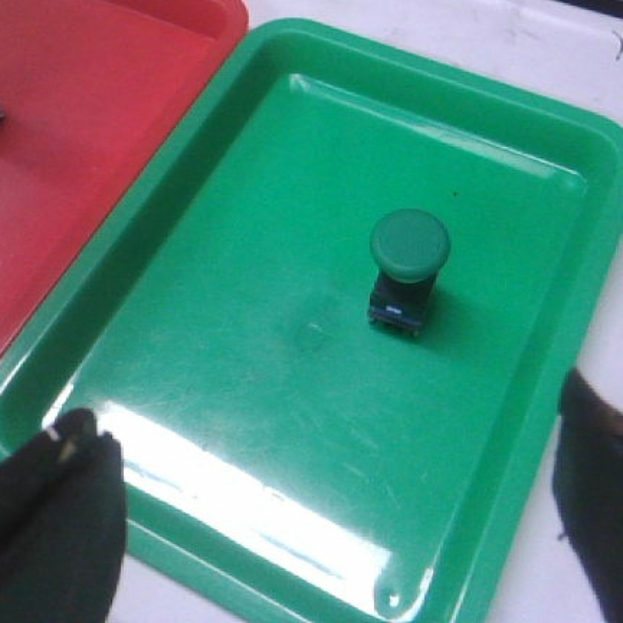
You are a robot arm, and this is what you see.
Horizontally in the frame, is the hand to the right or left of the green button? left
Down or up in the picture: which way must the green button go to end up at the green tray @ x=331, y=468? down
